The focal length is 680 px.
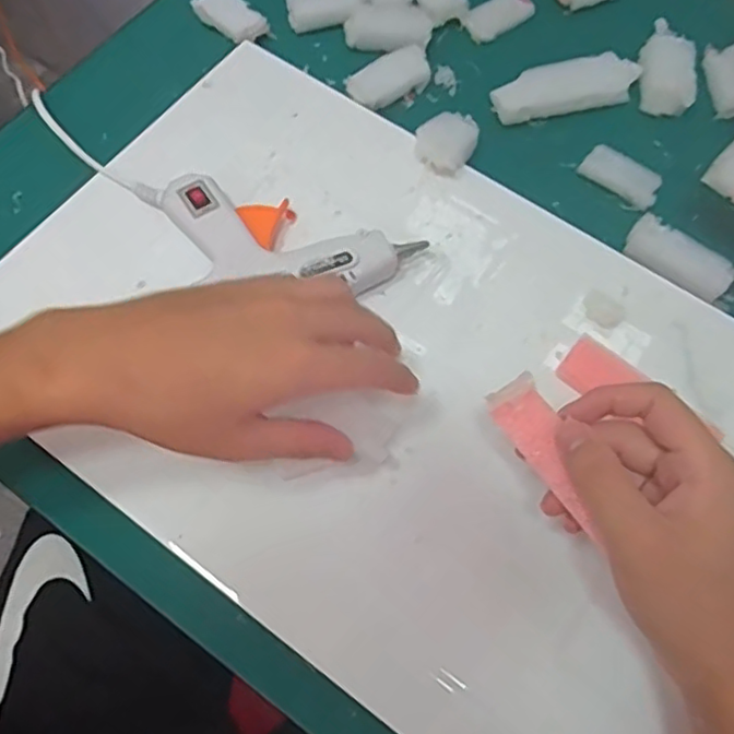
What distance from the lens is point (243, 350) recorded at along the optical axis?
280mm

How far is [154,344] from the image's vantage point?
10.67 inches

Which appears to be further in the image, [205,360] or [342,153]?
[342,153]

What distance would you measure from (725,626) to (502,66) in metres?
0.41

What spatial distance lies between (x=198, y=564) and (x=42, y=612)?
192mm

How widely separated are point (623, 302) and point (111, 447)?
12.06 inches

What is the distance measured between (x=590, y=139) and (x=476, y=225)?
0.12m

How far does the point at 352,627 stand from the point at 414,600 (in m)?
0.03

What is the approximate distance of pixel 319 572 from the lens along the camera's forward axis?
357 millimetres

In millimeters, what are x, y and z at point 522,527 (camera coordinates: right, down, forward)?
(82, 85, 360)

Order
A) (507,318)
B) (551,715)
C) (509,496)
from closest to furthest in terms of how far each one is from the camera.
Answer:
(551,715) → (509,496) → (507,318)

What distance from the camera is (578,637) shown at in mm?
340

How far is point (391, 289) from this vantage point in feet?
1.36

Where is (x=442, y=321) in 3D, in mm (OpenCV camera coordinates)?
(46, -27, 412)

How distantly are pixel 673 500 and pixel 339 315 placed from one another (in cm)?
16.5

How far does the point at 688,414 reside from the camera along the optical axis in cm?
29.1

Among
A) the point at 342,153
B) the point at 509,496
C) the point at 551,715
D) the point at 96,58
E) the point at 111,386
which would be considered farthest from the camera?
the point at 96,58

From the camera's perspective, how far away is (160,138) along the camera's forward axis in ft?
1.53

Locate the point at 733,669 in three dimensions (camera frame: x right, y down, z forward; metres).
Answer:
(0.140, 0.115, 0.259)

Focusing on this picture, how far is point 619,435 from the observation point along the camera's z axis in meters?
0.31

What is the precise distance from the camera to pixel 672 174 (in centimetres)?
46.2

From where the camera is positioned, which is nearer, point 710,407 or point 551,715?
point 551,715

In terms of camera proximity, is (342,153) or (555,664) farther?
(342,153)
